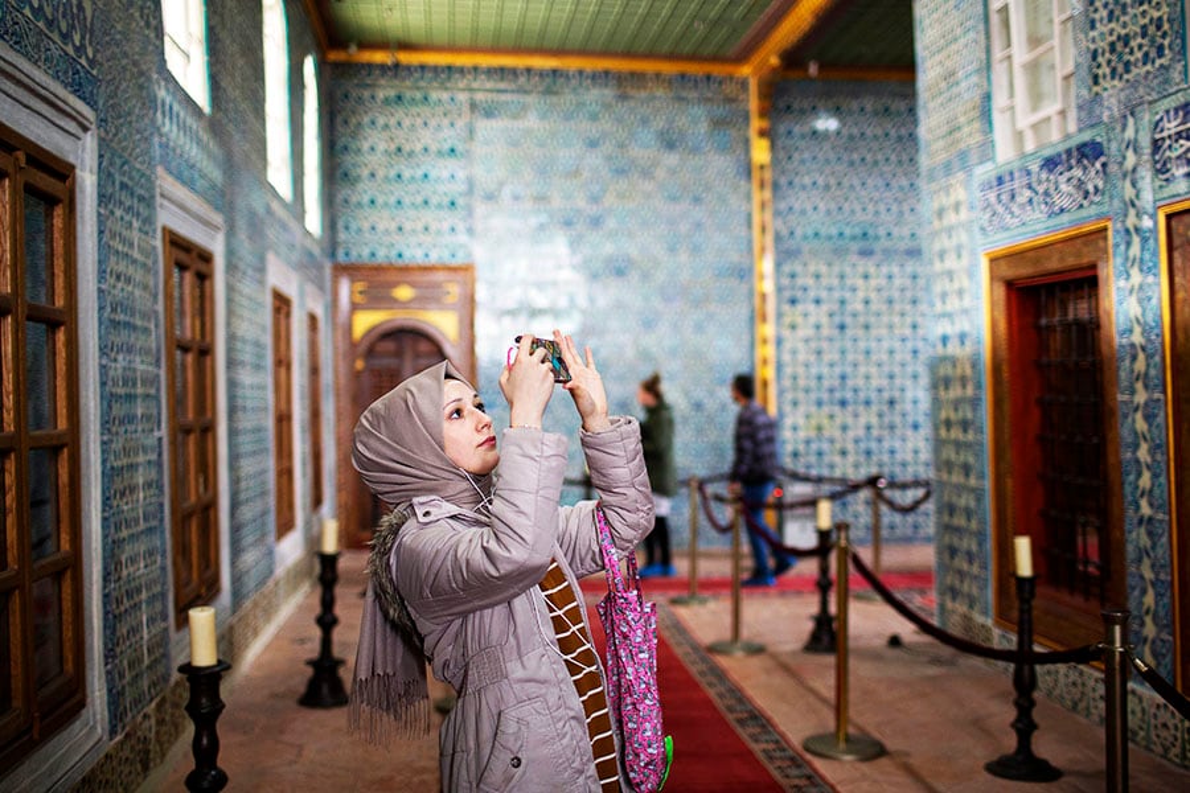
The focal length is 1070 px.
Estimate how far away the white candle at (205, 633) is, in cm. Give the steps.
Endpoints: (202, 605), (204, 667)
True size ≈ 15.3 cm
Size in the image = √((204 - 202)² + (667 - 605)²) = 62 px
Distance from the camera = focal length × true size / size in the image = 1070 × 15.3 / 62 = 264.0 cm
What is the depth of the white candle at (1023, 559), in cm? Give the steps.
Endpoints: (1021, 535), (1024, 578)
True size ≈ 17.1 cm
Size in the image = √((1024 - 1021)² + (578 - 535)²) = 43 px
Distance from the camera = focal length × true size / size in the image = 1070 × 17.1 / 43 = 425.5 cm
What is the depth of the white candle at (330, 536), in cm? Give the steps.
Endpoints: (329, 518), (329, 554)
True size ≈ 18.3 cm
Size in the image = 554 - 518 = 36 px
Distance from the camera = focal length × true size / size in the image = 1070 × 18.3 / 36 = 543.9 cm
